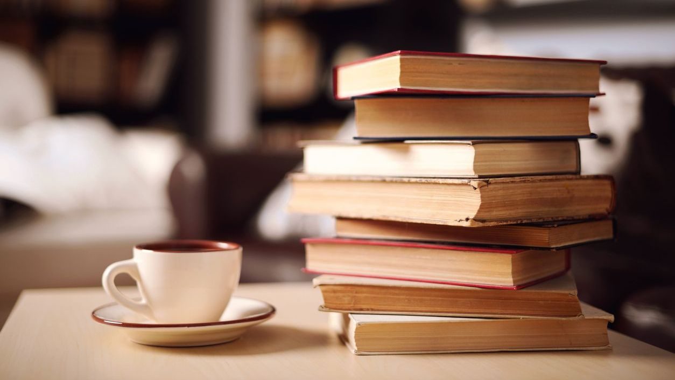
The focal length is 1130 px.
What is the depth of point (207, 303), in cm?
86.4
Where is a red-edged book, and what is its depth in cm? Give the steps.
Pixel: (464, 74)
Opposite edges: (332, 74), (598, 74)
Size in the image = 598 - 332 = 266 px
True size ≈ 20.1 cm
Distance from the camera = focal length * true size / size in the image = 1130 * 20.1 / 266 = 85.4 cm
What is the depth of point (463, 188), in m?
0.825
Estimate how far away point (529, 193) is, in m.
0.853
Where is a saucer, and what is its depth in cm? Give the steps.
Pixel: (187, 332)
Opposite edges: (93, 319), (273, 314)
Size in the image = sqrt((273 - 93)^2 + (319 - 314)^2) = 180 px
True size ≈ 13.5 cm
Distance from the camera = focal length * true size / size in the image = 1130 * 13.5 / 180 = 84.8 cm
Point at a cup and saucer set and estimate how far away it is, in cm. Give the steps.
Pixel: (181, 295)
Opposite edges: (92, 311), (273, 306)
Size in the image = sqrt((273 - 92)^2 + (311 - 306)^2) = 181 px
True size ≈ 13.7 cm
Distance from the camera = focal length * true size / size in the image = 1130 * 13.7 / 181 = 85.5 cm
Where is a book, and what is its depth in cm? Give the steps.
Pixel: (456, 197)
Opposite edges: (291, 197), (612, 200)
Size in the image = sqrt((612 - 291)^2 + (200 - 197)^2) = 321 px
True size ≈ 24.7 cm
Distance from the camera = focal length * true size / size in the image = 1130 * 24.7 / 321 = 87.0 cm
